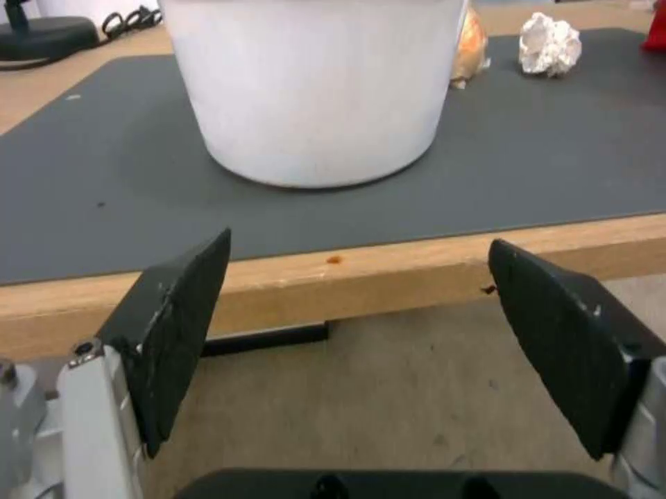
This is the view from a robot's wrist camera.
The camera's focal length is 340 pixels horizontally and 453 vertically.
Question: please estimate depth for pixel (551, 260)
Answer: 177 mm.

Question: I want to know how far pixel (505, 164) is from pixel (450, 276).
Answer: 99 mm.

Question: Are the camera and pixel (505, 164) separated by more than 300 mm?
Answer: No.

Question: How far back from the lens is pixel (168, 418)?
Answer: 86 mm.

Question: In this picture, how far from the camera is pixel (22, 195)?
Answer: 216 mm.

